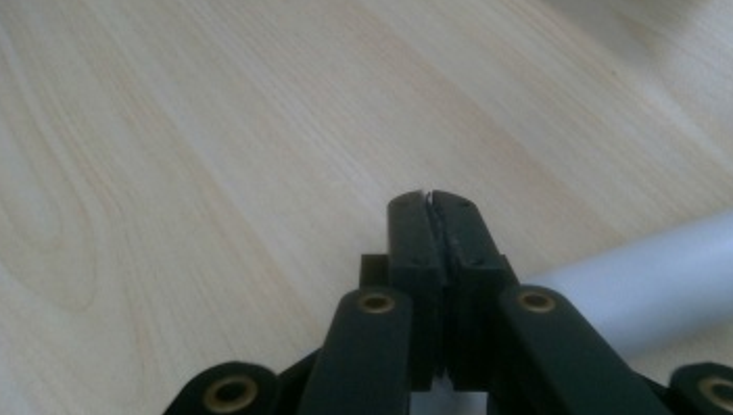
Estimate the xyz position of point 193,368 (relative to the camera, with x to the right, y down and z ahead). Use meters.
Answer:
(-0.044, 0.041, 0.119)

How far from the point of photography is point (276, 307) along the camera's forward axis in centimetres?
12.5

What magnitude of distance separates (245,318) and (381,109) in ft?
0.253

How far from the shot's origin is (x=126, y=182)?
0.468 feet

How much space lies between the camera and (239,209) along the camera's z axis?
13.7 centimetres

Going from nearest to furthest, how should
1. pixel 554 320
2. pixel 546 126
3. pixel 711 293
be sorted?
pixel 554 320, pixel 711 293, pixel 546 126

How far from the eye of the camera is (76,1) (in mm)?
177

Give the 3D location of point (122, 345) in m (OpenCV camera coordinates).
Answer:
(-0.064, 0.036, 0.123)

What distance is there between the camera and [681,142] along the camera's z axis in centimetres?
13.9

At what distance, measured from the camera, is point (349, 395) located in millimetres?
54

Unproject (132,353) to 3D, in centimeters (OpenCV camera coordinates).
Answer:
(-6.1, 3.8, 12.2)

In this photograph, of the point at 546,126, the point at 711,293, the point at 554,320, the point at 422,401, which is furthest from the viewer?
the point at 546,126

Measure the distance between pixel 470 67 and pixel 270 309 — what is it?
0.339 feet

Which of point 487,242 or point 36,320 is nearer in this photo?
point 487,242

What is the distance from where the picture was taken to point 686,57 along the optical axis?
15.3cm

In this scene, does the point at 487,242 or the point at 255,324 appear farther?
the point at 255,324

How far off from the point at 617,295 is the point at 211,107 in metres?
0.131

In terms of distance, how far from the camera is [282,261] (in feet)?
0.426

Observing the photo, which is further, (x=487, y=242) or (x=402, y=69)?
(x=402, y=69)

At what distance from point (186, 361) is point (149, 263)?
0.031 m

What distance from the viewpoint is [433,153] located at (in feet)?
0.466

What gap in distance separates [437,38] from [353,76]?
0.112 feet
